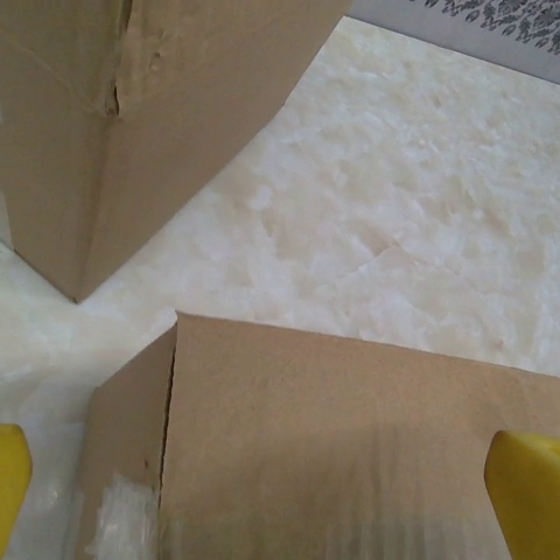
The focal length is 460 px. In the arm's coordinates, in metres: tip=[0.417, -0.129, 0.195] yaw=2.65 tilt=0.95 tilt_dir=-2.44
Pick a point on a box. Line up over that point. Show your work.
Box: at (70, 119)
Where the gripper would land: (239, 453)
Offset right in the picture: about -0.047 m
Offset up in the picture: about 0.085 m
Picture right, in the arm's axes = (cos(yaw), sin(yaw)) = (cos(2.65), sin(2.65)) = (-0.882, 0.472)
Picture up, in the arm's axes = (-sin(yaw), cos(yaw)) = (-0.472, -0.882)
Move = offset right * picture right + offset up * picture up = -0.047 * (-0.882, 0.472) + 0.085 * (-0.472, -0.882) = (0.001, -0.097) m
Goal = tip + move = (0.417, -0.129) + (0.001, -0.097) = (0.418, -0.226) m
Length of the move = sqrt(0.001^2 + (-0.097)^2) = 0.097 m
Lined up already (within 0.02 m)? 0.097 >= 0.02, so no
